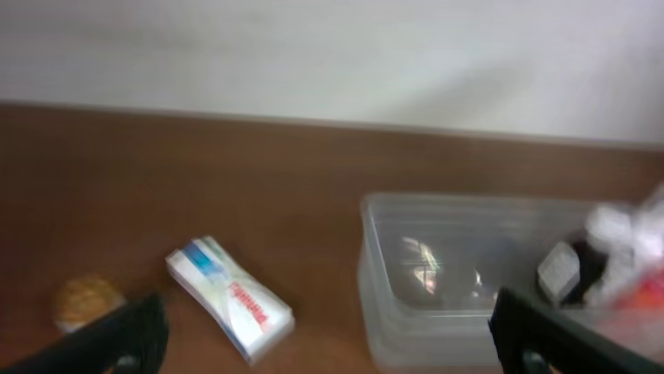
(1) whats the distance gripper tips -> the container at pixel 454,245
Solution: 30.7 centimeters
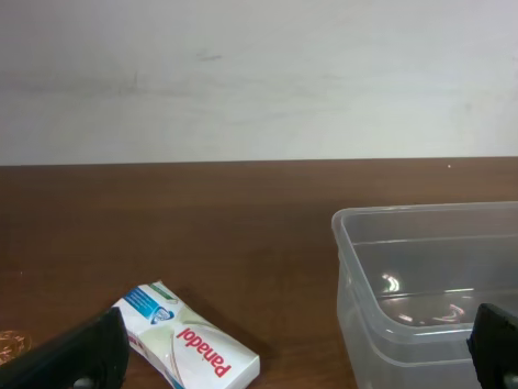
(2) whats the distance gripper tips -> the container at pixel 437,258
Solution: 26.4 centimeters
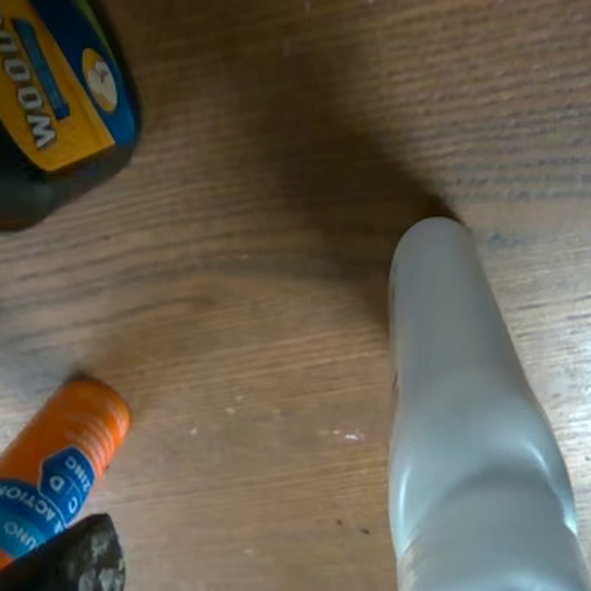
(3) whats the distance gripper tips -> the orange tube at pixel 21,505
Solution: 10.9 centimeters
